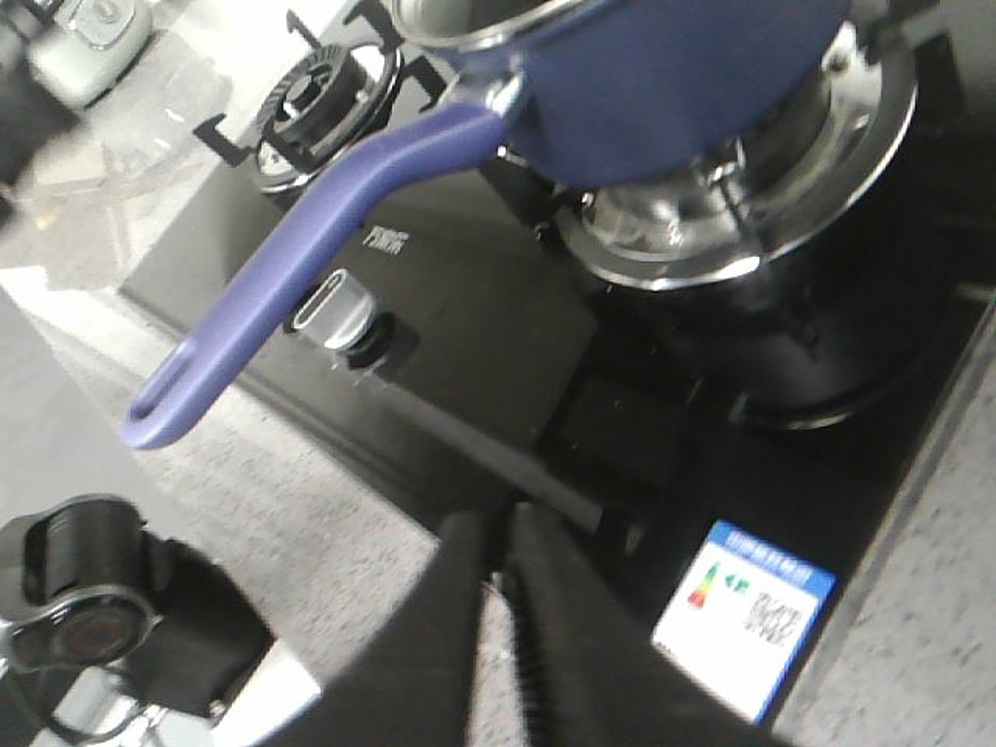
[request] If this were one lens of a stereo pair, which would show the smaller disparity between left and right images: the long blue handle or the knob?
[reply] The knob.
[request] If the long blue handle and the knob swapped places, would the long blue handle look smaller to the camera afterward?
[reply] Yes.
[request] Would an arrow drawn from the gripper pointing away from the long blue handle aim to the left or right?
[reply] Right.
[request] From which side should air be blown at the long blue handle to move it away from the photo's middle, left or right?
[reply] Right.
